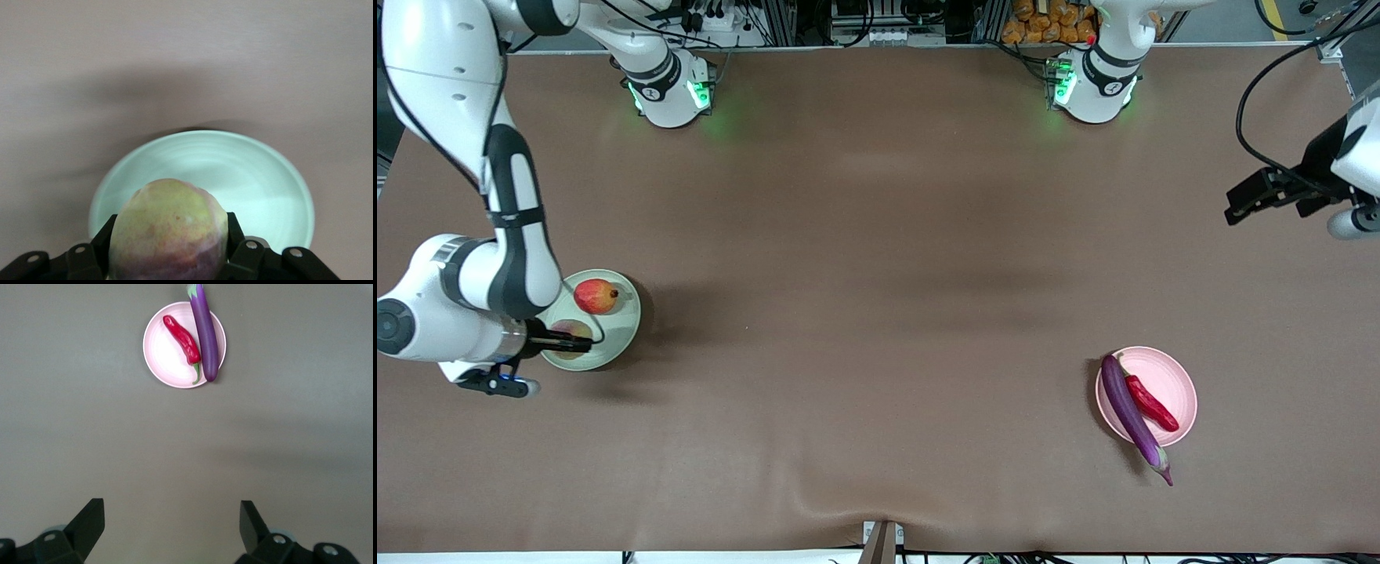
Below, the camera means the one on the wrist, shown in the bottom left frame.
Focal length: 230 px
(1) For the log: distance between the spot at pixel (228,529) and the pink plate @ (164,358) (mm)?
Solution: approx. 489 mm
(2) Between the pink plate @ (164,358) and the spot at pixel (44,540), which is at greater depth?
Solution: the pink plate @ (164,358)
(3) Could you tell me how far apart the spot at pixel (253,313) and the spot at pixel (190,533) really are (mm)?
Solution: approx. 599 mm
(4) Guess how far the spot at pixel (352,325) is from the lens. Give it in mm.
Solution: approx. 553 mm
(5) Can you measure the spot at pixel (44,540) to the spot at pixel (352,325) (mm)?
Solution: approx. 708 mm
(6) Estimate depth: the spot at pixel (5,312). Give it in mm.
Solution: approx. 576 mm
(7) Find the real distance, not the image one, between the spot at pixel (5,312) and the spot at pixel (6,376). Give it in mm.
Solution: approx. 156 mm
(8) Quick one: depth of the spot at pixel (6,376) (mm)?
Solution: approx. 598 mm
